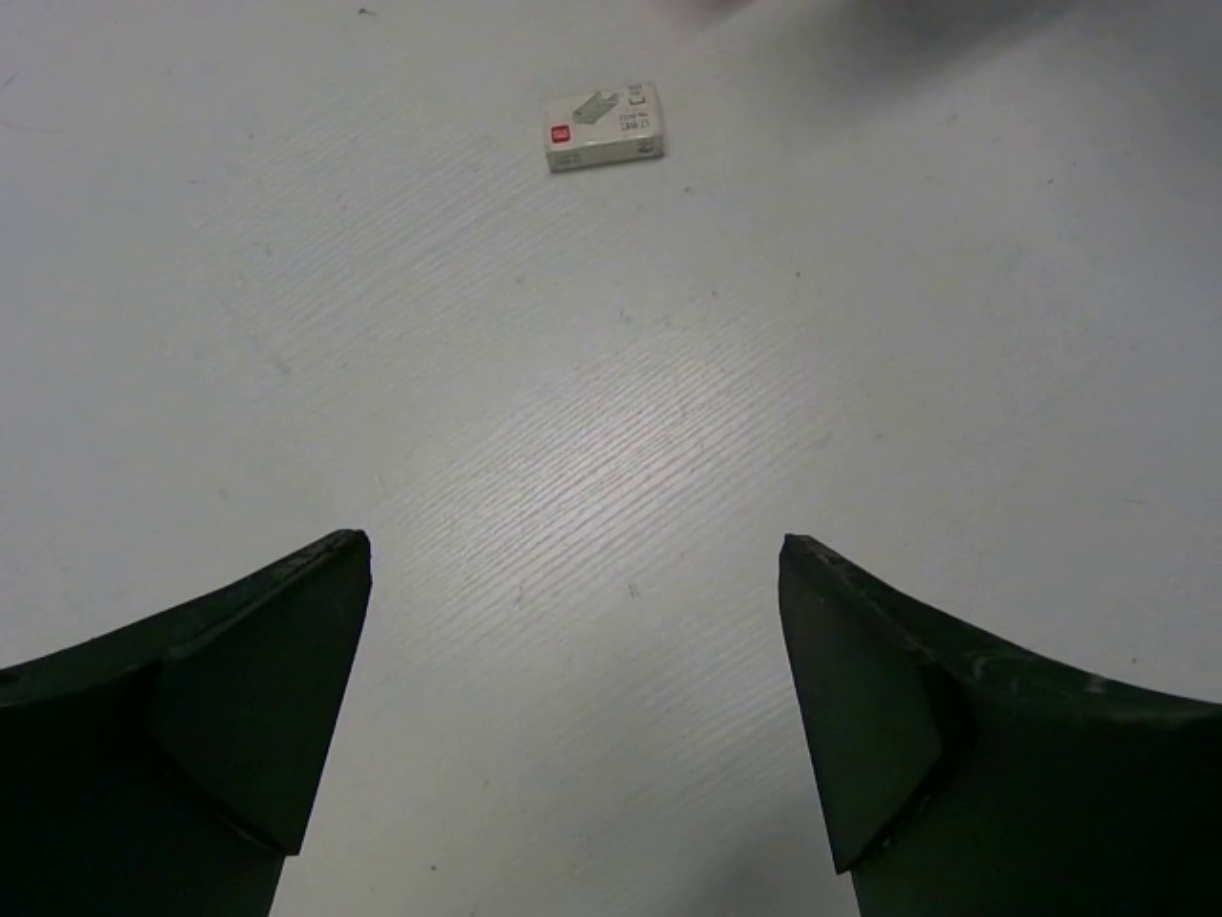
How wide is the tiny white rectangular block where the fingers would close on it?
Maybe 3cm.
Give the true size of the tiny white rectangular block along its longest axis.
Roughly 5cm.
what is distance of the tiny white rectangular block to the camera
I'd say 35cm.
